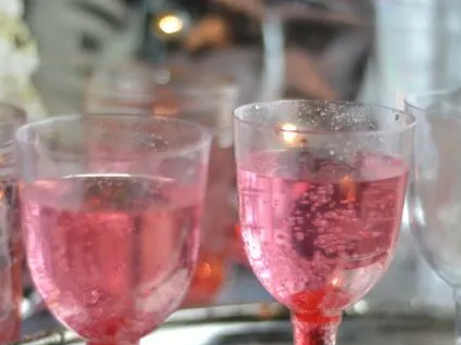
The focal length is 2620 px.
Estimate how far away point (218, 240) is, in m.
1.10
